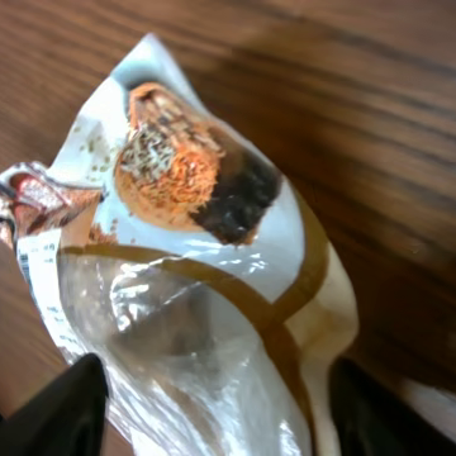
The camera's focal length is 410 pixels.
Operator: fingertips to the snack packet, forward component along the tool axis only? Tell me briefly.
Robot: 1.2 centimetres ahead.
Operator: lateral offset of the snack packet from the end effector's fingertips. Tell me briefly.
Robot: 1.5 centimetres left to line up with the snack packet.
